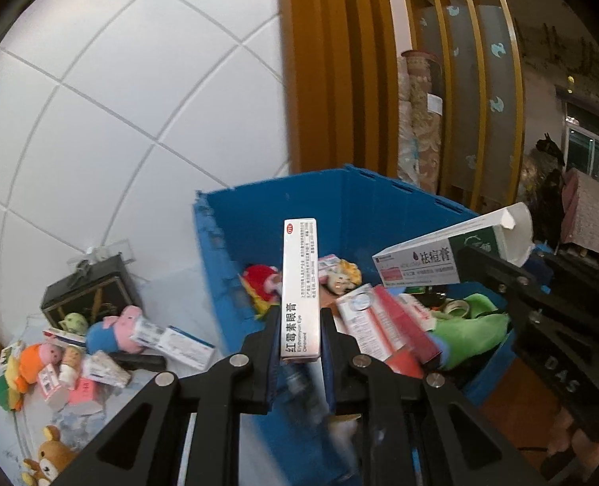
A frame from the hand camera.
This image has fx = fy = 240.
### So which is further, the slim white eye-ointment box at 300,285 or the green cloth at 469,333?
(A) the green cloth (B) the slim white eye-ointment box
(A) the green cloth

### Ranking the blue bin at 220,270 and the tape roll at 457,307 by distance from the camera, which comes out farther?
(A) the blue bin (B) the tape roll
(B) the tape roll

### Of pixel 165,306 and the dark gift box at 89,293, which sits deeper in the scene?
(A) pixel 165,306 (B) the dark gift box at 89,293
(A) pixel 165,306

### Which is the far one, pixel 332,103 or pixel 293,58?
(A) pixel 332,103 (B) pixel 293,58
(A) pixel 332,103

### Guess how far pixel 138,91 is from the lens.
(A) 19 in (B) 32 in
(A) 19 in

### Estimate the camera's range to pixel 409,122.
(A) 37 in (B) 23 in (C) 14 in
(A) 37 in

